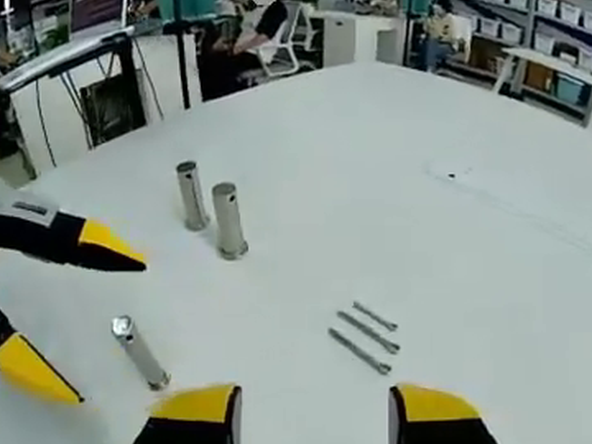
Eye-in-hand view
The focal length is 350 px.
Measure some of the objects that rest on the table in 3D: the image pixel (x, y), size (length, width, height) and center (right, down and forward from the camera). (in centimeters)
metal cylindrical pin: [124, 328], [1.6, 0.9, 6.4], [-8.9, 8.0, 17.9] cm

